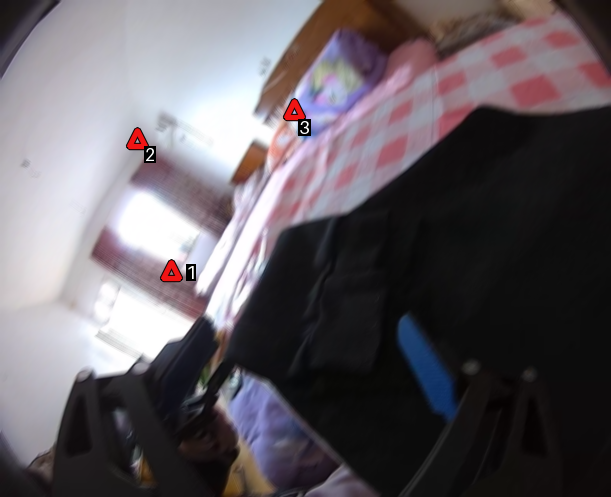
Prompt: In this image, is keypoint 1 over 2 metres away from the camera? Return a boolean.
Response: True

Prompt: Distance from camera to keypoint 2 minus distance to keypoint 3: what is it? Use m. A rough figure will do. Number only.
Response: 1.9

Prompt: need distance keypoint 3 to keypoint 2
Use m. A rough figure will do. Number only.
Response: 3.8

